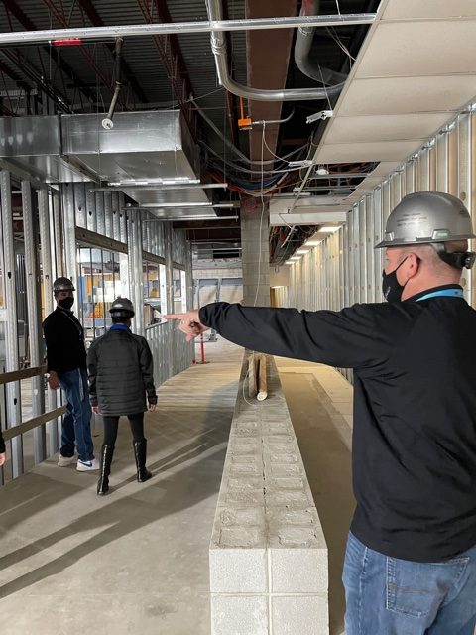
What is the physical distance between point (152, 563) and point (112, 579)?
9.9 inches

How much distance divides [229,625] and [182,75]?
4.72 metres

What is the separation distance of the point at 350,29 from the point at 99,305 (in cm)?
475

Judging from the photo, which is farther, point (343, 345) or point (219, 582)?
point (219, 582)

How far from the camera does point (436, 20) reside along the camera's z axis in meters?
2.16

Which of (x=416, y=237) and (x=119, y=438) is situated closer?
(x=416, y=237)

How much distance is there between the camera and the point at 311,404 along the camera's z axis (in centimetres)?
658

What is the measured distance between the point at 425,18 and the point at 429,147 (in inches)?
75.6

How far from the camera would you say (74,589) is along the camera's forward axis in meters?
2.60

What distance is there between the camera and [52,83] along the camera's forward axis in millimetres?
4758

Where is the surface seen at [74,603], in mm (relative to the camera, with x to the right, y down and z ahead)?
(-857, 1502, 2484)

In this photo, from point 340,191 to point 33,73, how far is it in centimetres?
398

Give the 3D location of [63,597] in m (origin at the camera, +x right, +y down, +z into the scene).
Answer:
(-0.93, 1.50, 2.54)

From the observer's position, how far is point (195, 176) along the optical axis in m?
4.68

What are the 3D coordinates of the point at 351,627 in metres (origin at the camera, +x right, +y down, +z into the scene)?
(0.31, 0.84, 1.29)

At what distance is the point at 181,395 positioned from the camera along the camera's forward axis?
7.84 meters

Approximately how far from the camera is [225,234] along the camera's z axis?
1177 cm

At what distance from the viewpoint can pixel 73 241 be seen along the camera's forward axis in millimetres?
5133

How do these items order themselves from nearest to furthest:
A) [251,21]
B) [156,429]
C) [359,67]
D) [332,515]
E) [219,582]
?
1. [219,582]
2. [251,21]
3. [359,67]
4. [332,515]
5. [156,429]

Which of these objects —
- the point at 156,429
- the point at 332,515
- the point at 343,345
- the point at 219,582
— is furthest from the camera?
the point at 156,429

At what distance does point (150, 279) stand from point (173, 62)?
26.9 ft

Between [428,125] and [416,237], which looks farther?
[428,125]

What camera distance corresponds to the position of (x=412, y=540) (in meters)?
1.15
